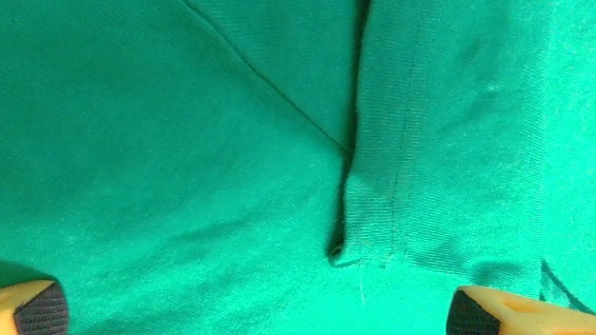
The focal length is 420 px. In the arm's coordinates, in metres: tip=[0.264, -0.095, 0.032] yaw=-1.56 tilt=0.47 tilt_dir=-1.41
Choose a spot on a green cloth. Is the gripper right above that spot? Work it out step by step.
Green cloth: pixel (182, 94)
Spot straight below the gripper: (223, 259)
Gap right in the image ~ -0.009 m
Gap up in the image ~ 0.045 m
Image right, in the arm's axes = (cos(yaw), sin(yaw)) = (cos(-1.56), sin(-1.56)) = (0.011, -1.000)
Image up, in the arm's axes = (-sin(yaw), cos(yaw)) = (1.000, 0.011)
Move = gap right * image right + gap up * image up = -0.009 * (0.011, -1.000) + 0.045 * (1.000, 0.011) = (0.045, 0.009) m
Target = tip + move = (0.264, -0.095) + (0.045, 0.009) = (0.309, -0.086) m
Length of the move = sqrt(0.045**2 + 0.009**2) = 0.046 m
Lined up (within 0.02 m)? 0.046 >= 0.02, so no
